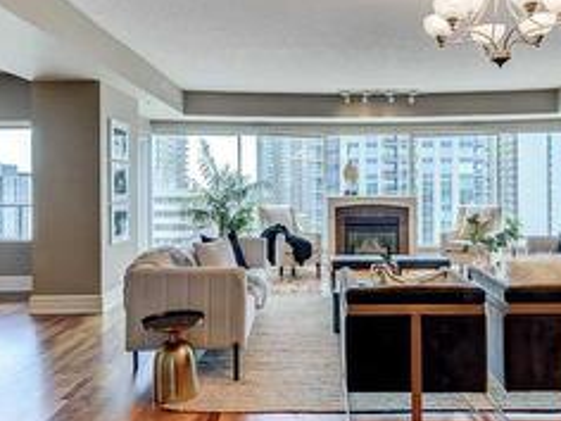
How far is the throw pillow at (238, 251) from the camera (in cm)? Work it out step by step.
Opposite edges: (230, 229), (243, 268)
Real span ≈ 42.2 cm
Span in pixels = √((243 − 230)² + (268 − 229)²) = 41 px
Focal length ≈ 650 px
Distance from the camera = focal length × real span ÷ span in pixels = 650 × 42.2 ÷ 41 = 669.0 cm
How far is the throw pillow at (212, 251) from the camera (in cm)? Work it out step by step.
Opposite edges: (193, 253), (232, 253)
Real span ≈ 32.3 cm
Span in pixels = 232 − 193 = 39 px
Distance from the camera = focal length × real span ÷ span in pixels = 650 × 32.3 ÷ 39 = 538.3 cm
